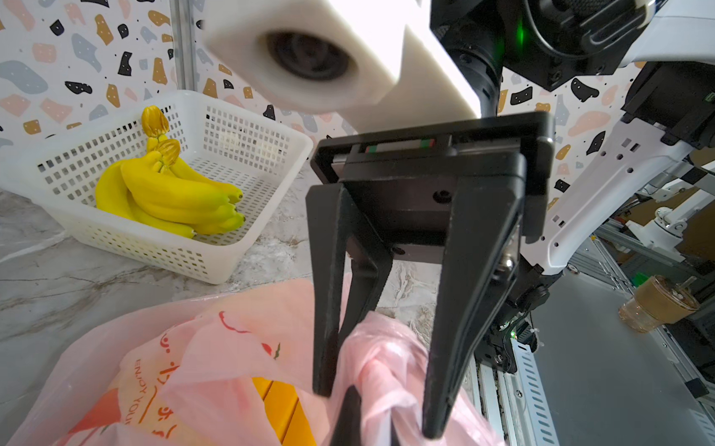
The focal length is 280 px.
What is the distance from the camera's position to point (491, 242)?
90mm

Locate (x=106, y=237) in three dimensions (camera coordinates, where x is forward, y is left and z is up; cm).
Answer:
(34.5, 29.6, -1.7)

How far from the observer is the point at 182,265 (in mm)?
360

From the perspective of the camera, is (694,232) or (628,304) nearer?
(628,304)

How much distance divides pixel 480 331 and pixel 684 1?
0.844 feet

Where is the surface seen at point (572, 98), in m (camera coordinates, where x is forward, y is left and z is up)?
(0.598, -0.456, 0.245)

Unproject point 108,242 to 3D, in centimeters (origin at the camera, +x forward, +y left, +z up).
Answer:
(35.3, 30.1, -2.2)

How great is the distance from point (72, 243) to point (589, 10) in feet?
1.821

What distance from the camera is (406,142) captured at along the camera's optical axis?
120mm

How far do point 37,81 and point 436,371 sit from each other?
0.661 meters

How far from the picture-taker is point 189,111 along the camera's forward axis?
555 mm

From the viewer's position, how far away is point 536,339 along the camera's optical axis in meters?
0.502

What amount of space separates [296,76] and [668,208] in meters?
1.642

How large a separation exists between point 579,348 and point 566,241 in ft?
0.984

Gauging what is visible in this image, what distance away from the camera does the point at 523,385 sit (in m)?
0.423

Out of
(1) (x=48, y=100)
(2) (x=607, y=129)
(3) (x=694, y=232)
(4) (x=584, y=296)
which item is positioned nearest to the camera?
(1) (x=48, y=100)

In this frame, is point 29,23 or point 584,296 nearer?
point 29,23

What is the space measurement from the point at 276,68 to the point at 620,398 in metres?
0.709

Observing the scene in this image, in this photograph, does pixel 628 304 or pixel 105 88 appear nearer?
pixel 105 88

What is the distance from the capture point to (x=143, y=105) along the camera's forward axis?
18.21 inches

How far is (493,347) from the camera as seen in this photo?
45.0cm

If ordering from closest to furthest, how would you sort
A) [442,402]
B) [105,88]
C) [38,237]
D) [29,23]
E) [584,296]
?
[442,402], [38,237], [29,23], [105,88], [584,296]

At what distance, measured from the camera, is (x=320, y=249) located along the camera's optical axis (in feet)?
0.393
